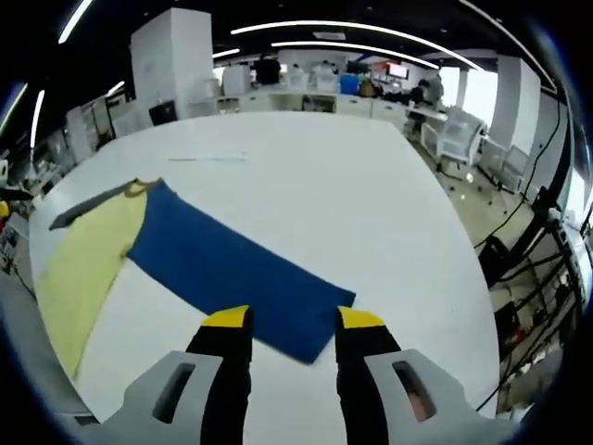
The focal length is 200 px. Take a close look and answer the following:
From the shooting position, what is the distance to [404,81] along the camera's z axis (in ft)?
10.956

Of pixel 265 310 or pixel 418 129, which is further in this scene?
pixel 418 129

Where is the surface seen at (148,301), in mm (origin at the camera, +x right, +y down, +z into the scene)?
(-172, 94, 174)

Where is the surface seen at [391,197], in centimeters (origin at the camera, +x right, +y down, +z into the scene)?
(17.5, -4.7, 31.7)

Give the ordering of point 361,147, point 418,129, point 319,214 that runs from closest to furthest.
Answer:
point 319,214 → point 361,147 → point 418,129

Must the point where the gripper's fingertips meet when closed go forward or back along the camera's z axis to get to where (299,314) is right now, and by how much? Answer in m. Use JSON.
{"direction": "forward", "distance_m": 0.044}

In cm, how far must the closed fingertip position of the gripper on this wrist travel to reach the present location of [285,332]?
5.6

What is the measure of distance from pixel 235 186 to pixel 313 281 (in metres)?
0.235

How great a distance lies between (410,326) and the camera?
0.153 meters

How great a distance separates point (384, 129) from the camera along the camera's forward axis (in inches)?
26.62

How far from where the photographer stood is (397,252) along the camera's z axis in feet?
0.741

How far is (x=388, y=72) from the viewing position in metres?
3.276

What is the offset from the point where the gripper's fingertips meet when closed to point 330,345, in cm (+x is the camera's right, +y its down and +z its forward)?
(2.2, 5.4, 2.2)

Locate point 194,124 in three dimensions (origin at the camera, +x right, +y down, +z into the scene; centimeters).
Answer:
(-51.7, -51.6, 84.4)

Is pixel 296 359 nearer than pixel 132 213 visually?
Yes

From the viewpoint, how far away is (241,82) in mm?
1932

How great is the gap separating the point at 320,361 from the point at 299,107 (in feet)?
15.915

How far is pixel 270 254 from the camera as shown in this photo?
0.748ft

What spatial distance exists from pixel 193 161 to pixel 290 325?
0.471m

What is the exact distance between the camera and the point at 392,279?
0.198 meters

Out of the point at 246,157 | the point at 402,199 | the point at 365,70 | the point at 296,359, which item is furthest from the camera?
the point at 365,70

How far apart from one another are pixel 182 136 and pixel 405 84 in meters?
5.250

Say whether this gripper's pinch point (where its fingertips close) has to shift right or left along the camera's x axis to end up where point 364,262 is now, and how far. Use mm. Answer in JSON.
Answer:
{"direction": "right", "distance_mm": 73}

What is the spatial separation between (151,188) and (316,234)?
14.87 inches

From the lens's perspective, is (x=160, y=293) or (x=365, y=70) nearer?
(x=160, y=293)

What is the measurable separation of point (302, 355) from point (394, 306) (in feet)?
0.347

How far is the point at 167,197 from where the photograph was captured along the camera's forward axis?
0.326 metres
